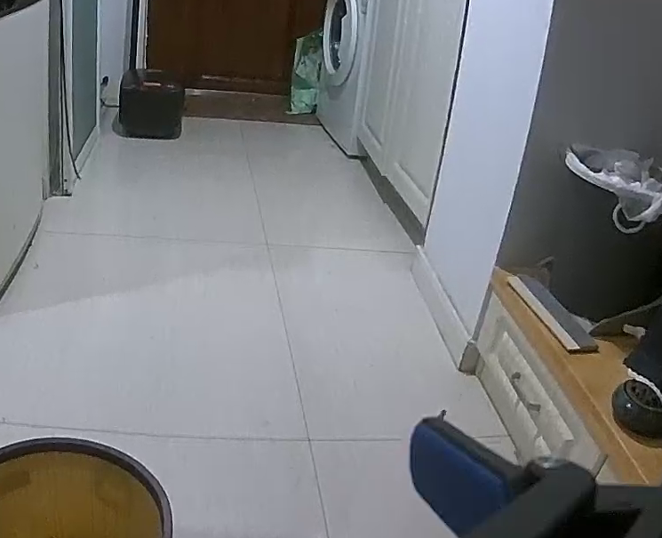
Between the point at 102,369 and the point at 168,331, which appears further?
the point at 168,331

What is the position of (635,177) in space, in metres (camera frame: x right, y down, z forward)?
(0.574, -0.164, 1.133)

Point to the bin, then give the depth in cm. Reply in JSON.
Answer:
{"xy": [65, 520], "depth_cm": 74.8}

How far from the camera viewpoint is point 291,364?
1.38 metres

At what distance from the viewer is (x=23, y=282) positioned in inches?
57.79

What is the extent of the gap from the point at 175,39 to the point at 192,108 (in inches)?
15.64

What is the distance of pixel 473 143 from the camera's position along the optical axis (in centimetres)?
148.6

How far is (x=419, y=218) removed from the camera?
189.4cm

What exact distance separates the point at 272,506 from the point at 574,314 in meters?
0.65

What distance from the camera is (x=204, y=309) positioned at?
1515 mm

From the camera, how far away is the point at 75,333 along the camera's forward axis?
133.5 cm

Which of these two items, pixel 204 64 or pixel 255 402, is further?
pixel 204 64

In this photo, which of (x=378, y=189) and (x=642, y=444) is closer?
(x=642, y=444)

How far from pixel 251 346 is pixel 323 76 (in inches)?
73.62

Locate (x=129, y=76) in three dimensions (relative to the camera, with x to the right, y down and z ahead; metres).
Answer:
(-0.842, -0.830, 2.650)

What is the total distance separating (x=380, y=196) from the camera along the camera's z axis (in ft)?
7.64

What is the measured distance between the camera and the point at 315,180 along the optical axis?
238.4 cm

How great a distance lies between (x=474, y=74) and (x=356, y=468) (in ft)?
3.01
